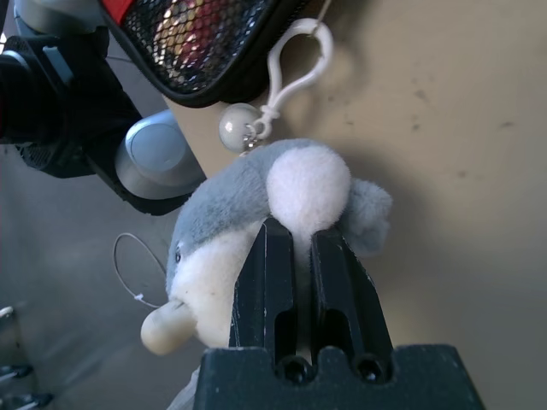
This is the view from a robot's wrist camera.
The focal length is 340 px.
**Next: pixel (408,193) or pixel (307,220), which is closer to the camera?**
That would be pixel (307,220).

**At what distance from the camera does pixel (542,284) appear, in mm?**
Pixel (542,284) sits about 113 millimeters away.

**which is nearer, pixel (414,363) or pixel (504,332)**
Pixel (414,363) is in front.

